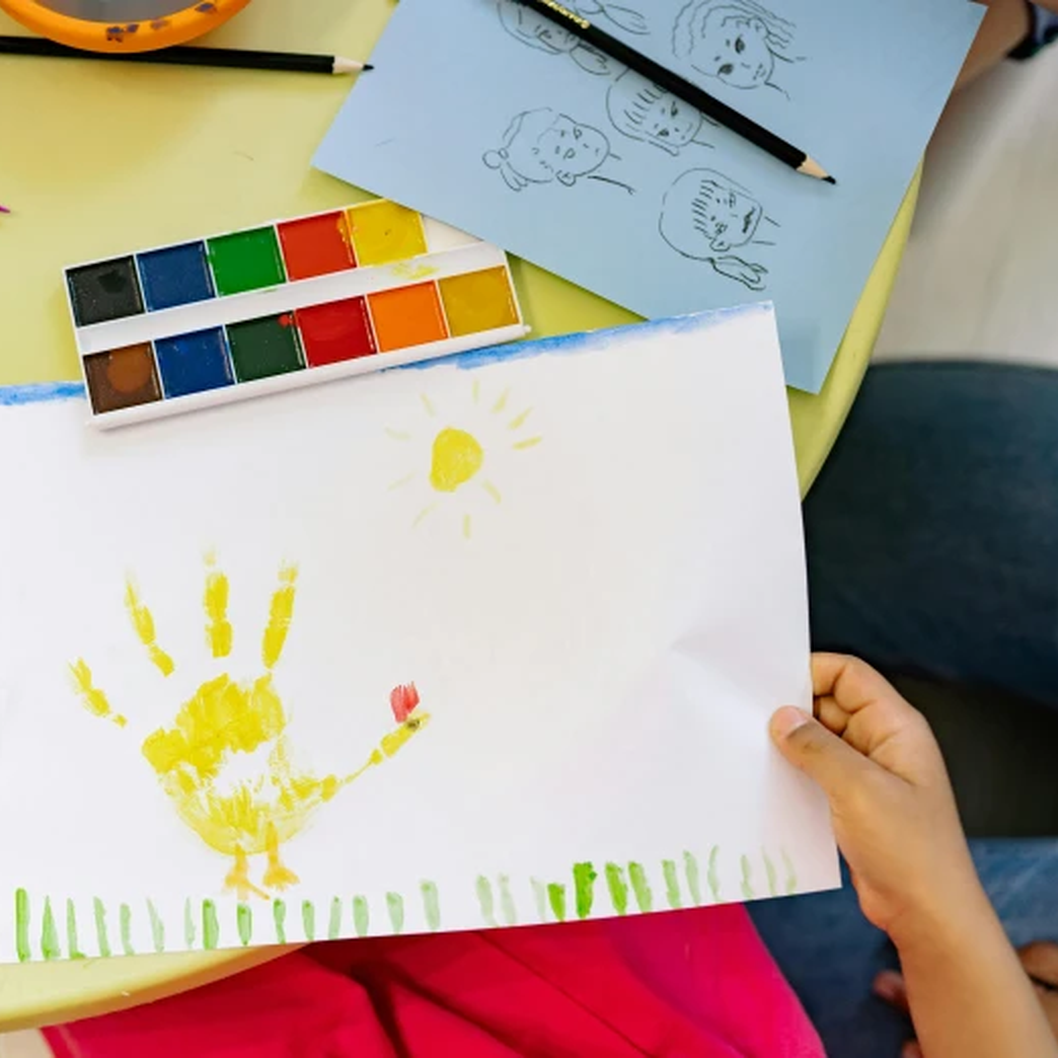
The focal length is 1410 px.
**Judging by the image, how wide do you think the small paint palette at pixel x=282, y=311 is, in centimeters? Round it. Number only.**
6

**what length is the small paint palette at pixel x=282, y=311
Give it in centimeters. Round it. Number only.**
16

